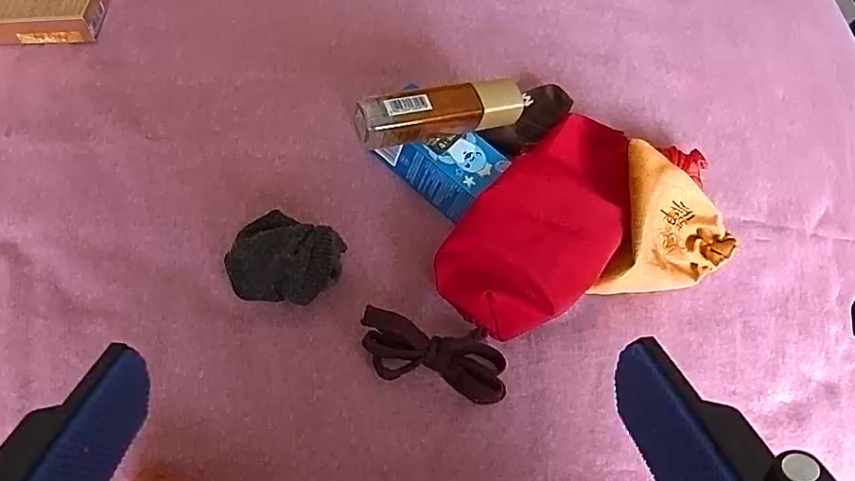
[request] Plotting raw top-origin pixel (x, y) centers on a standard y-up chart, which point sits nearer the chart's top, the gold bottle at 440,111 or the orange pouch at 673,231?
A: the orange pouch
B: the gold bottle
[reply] A
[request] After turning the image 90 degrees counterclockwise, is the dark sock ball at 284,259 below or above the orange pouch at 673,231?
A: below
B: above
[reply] A
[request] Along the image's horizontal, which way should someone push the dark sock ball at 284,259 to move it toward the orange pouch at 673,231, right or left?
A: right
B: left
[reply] A
